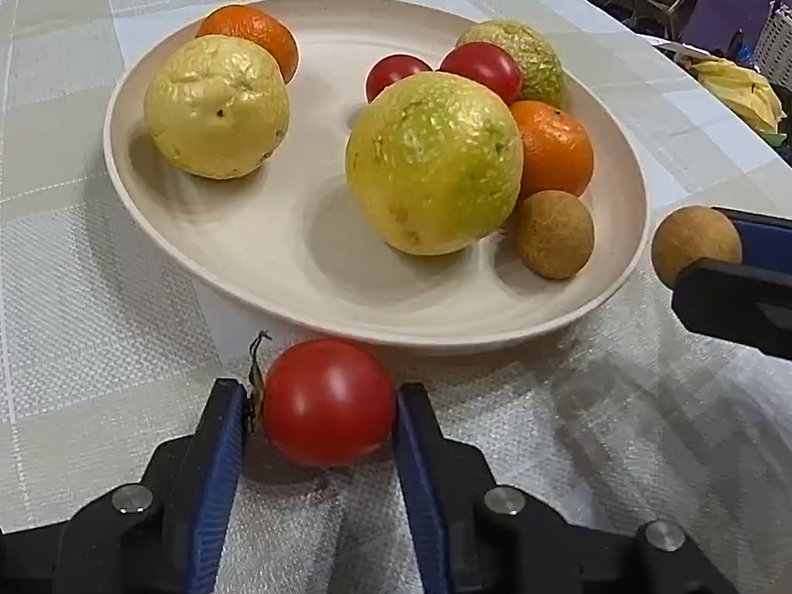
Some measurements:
A curtain drawn sideways across the camera's view hides the wrinkled yellow fruit at (217,101) sooner than the brown round fruit at (692,233). Was it drawn from the right or left? Answer: left
Which of the red tomato at (330,401) or the brown round fruit at (692,233) sits with a smaller gap to the image's upper border? Answer: the brown round fruit
Suppose I rotate this shot 90° counterclockwise to make it portrait. Will the wrinkled yellow fruit at (217,101) sit lower or higher in the frame than the brown round fruit at (692,233)? Answer: lower
Which side of the photo, bottom or top, should a crop start from so that the wrinkled yellow fruit at (217,101) disappears before the brown round fruit at (692,233)? Answer: top
